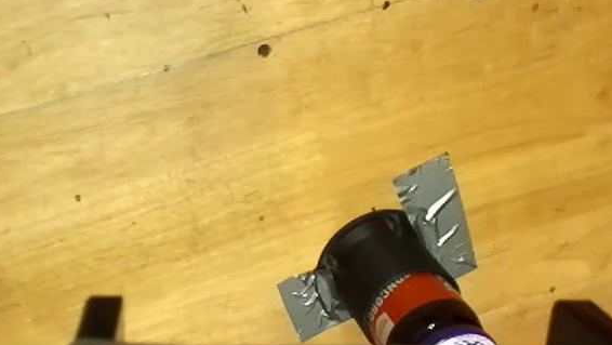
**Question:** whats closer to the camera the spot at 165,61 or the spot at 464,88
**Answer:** The spot at 165,61.

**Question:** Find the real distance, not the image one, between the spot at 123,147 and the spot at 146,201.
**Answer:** 49 mm.

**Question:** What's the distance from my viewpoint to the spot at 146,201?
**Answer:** 591 mm.

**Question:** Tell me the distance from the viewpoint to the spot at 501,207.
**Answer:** 699 mm.

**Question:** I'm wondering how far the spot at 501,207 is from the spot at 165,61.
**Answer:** 318 mm.

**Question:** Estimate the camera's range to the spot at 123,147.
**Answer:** 565 mm.

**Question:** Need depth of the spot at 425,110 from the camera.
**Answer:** 636 mm.

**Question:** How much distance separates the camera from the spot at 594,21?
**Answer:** 649 mm.

